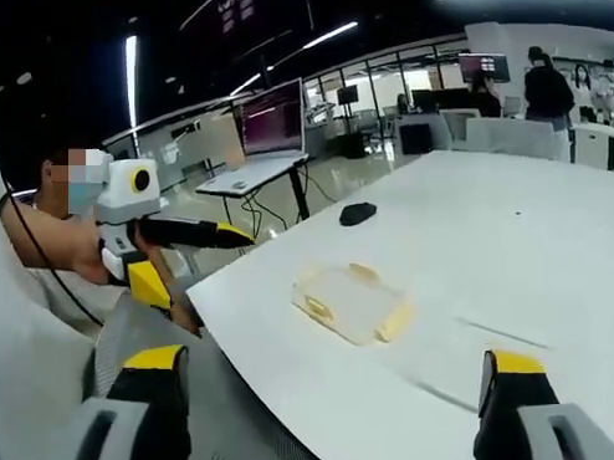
Operator: Does pixel 475,317 lie beyond 10 centimetres of the camera? Reply YES or NO.
Robot: YES.
Operator: How much distance separates the camera from pixel 310,51? A rough figure will do. Don't use digits.
Robot: Four hundred eighty-five centimetres.
Operator: Tell me the distance from the viewpoint to pixel 141,307. A rough figure will do. Don't use digits.
Robot: Twenty-eight centimetres.
